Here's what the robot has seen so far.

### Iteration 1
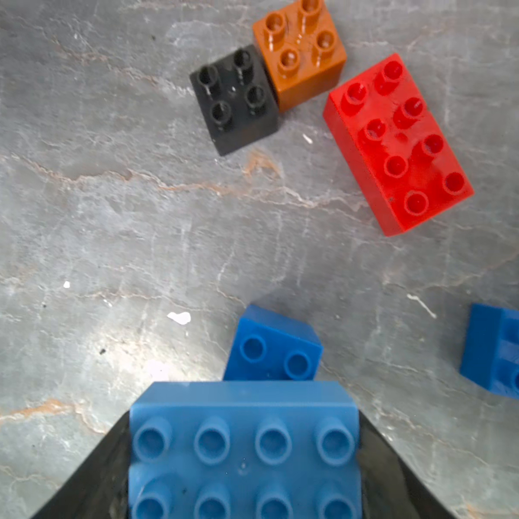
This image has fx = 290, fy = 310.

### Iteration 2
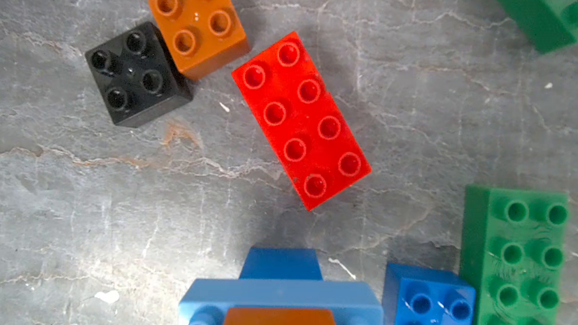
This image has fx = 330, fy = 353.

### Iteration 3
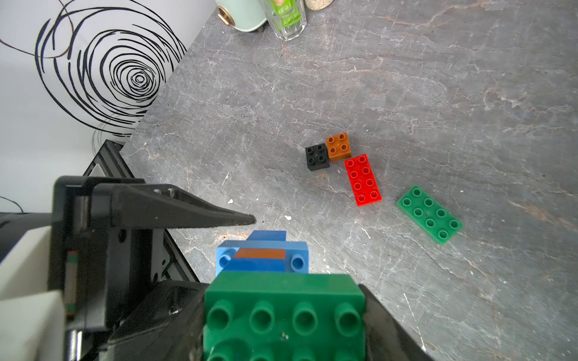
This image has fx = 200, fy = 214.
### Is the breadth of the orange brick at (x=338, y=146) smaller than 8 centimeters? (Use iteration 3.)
yes

